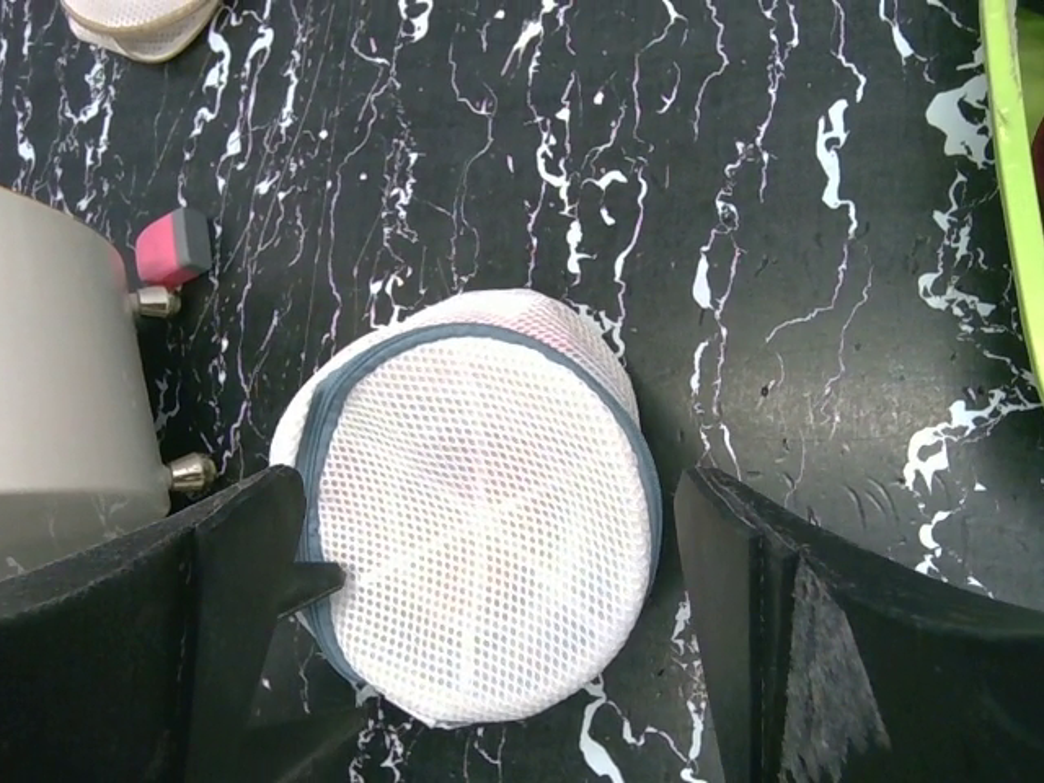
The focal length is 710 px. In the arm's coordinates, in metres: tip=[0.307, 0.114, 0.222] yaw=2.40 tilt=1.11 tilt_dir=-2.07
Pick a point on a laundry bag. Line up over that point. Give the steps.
Laundry bag: at (460, 441)
Going straight down, the gripper lands at: (643, 496)
Gap right in the picture ≈ -0.071 m
Gap up in the picture ≈ 0.023 m
Picture right, in the arm's axes = (cos(yaw), sin(yaw)) = (cos(2.40), sin(2.40)) = (-0.737, 0.675)
Picture up, in the arm's axes = (-sin(yaw), cos(yaw)) = (-0.675, -0.737)
Move = gap right × picture right + gap up × picture up = -0.071 × (-0.737, 0.675) + 0.023 × (-0.675, -0.737) = (0.037, -0.065) m
Target = tip + move = (0.307, 0.114) + (0.037, -0.065) = (0.344, 0.049) m
Distance to move = √(0.037² + (-0.065)²) = 0.075 m
Lined up to begin with (within 0.02 m)? 0.075 ≥ 0.02, so no
